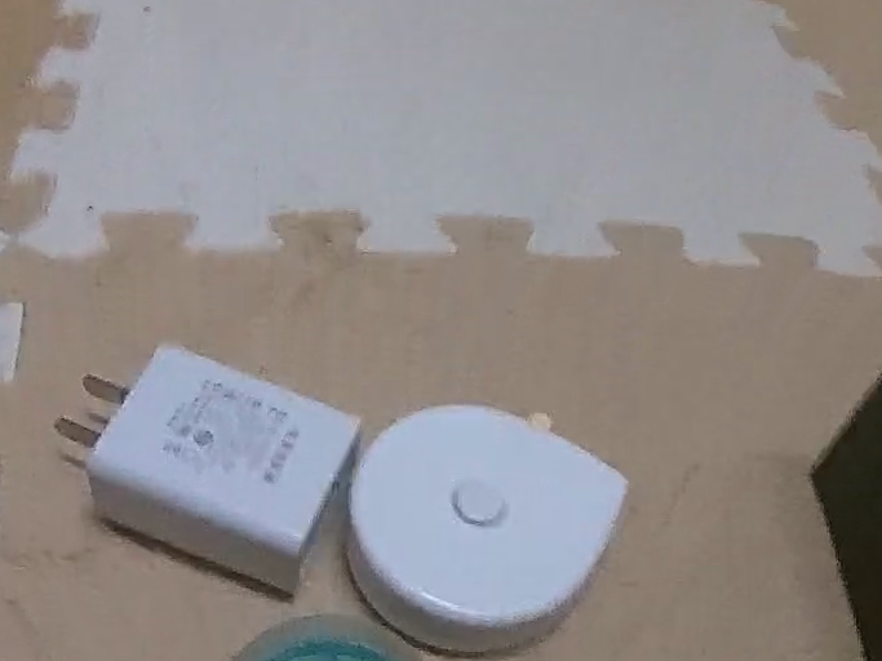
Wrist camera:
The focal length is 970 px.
**open gripper how much for the white charger at <212, 461>?
Options: 11.3 cm | 7.4 cm | 4.9 cm**
4.9 cm

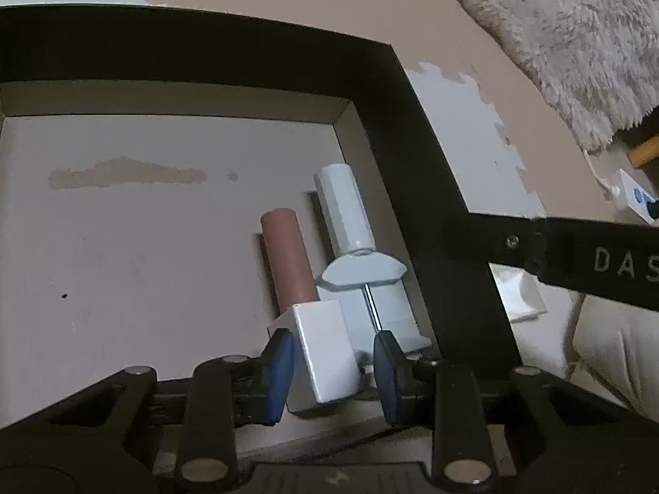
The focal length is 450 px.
**open gripper how much for the white cylinder at <348, 225>?**
1.9 cm.

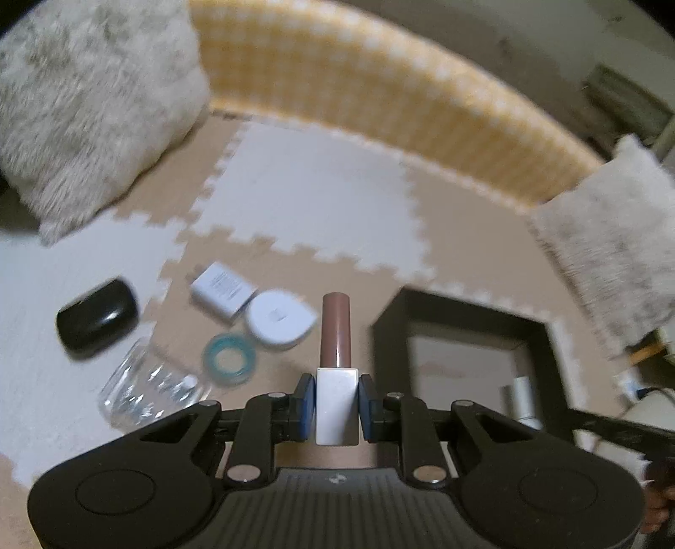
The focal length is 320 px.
**open gripper how much for the brown cylindrical tube at <336, 336>?**
1.4 cm.

